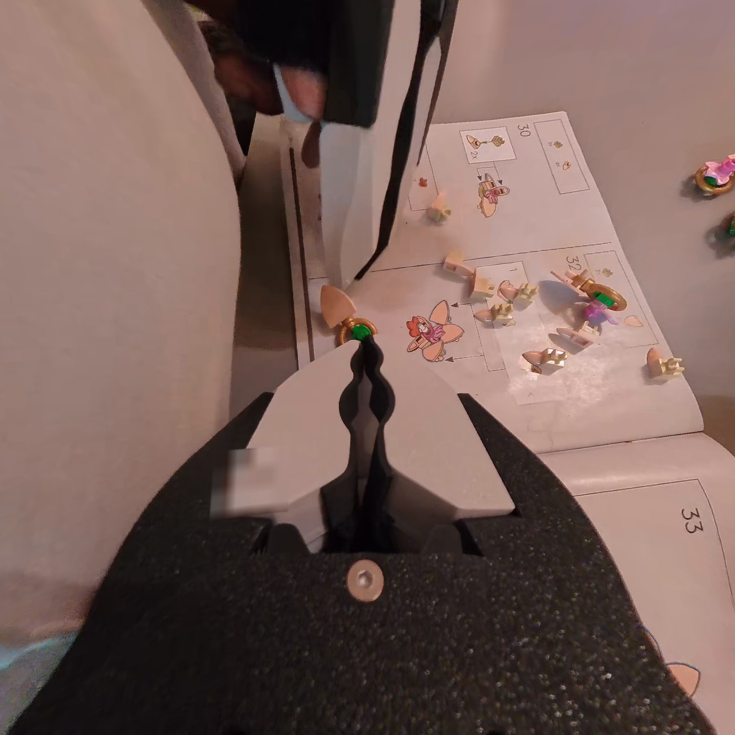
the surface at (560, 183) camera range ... 18cm
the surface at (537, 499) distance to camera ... 7cm
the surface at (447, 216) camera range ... 17cm
